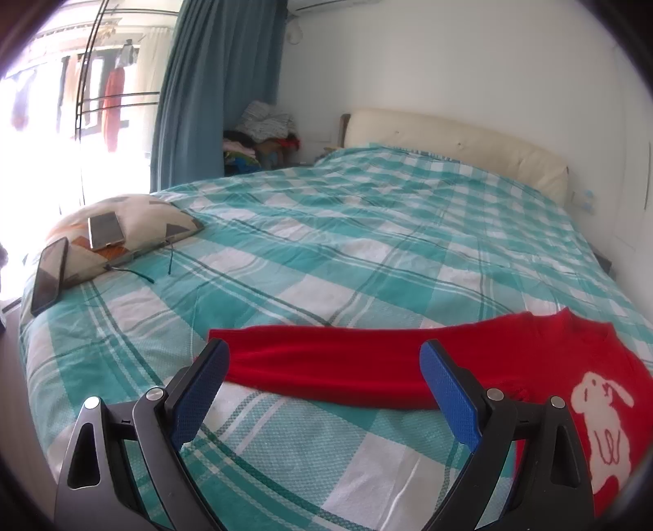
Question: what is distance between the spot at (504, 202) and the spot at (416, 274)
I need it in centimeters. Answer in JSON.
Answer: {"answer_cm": 111.6}

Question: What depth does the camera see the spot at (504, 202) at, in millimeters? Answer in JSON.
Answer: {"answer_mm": 1052}

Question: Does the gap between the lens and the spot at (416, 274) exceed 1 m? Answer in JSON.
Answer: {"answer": false}

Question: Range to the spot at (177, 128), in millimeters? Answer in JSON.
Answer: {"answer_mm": 1338}

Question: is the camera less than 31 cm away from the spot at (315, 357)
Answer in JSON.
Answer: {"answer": true}

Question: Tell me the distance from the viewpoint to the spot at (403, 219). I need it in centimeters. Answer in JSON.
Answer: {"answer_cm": 69.1}

